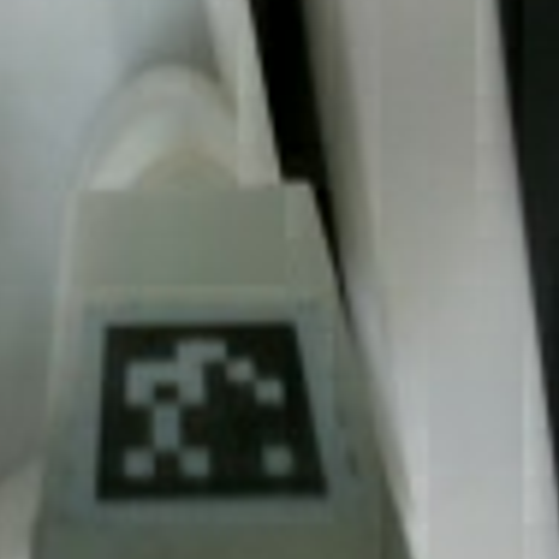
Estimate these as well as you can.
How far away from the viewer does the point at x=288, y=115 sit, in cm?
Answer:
16.0 cm
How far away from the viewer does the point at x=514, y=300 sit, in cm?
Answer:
14.0 cm
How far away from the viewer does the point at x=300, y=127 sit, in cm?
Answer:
16.0 cm
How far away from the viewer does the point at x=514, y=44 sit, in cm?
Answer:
16.5 cm
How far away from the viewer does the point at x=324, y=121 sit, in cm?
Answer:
15.3 cm
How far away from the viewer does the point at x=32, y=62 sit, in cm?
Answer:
14.8 cm
